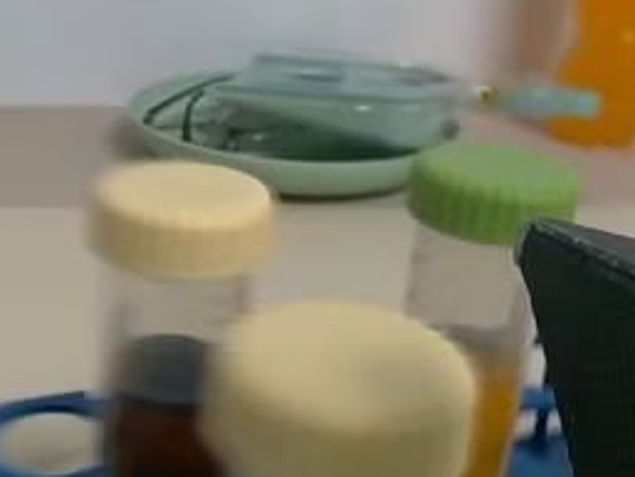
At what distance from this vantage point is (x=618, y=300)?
0.291 feet

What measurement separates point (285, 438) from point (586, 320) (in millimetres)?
44

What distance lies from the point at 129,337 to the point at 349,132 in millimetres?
361

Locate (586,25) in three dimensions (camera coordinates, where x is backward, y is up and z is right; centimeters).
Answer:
(-64.7, 13.5, 16.7)

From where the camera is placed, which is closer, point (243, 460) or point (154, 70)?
point (243, 460)

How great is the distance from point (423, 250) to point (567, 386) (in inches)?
4.22

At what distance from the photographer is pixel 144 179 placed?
18.4cm

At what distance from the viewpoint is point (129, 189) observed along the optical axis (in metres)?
0.177

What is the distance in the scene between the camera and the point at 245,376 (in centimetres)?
13.0

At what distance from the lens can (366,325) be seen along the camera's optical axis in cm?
14.9

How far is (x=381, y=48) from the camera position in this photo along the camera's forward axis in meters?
0.686

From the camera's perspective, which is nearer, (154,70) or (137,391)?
(137,391)

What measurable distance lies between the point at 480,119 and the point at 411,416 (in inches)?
20.47

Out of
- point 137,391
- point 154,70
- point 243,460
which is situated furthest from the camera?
point 154,70

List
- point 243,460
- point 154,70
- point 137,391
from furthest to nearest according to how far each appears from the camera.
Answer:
point 154,70
point 137,391
point 243,460

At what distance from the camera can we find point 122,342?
0.590 ft

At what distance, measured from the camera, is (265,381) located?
128mm

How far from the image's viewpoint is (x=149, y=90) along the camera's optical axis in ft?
2.011

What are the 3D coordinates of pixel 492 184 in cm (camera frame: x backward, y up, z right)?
(-19.8, 1.1, 3.3)

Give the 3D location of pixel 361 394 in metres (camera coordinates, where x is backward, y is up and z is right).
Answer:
(-0.127, -0.019, 0.005)

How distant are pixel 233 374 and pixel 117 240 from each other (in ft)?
0.157
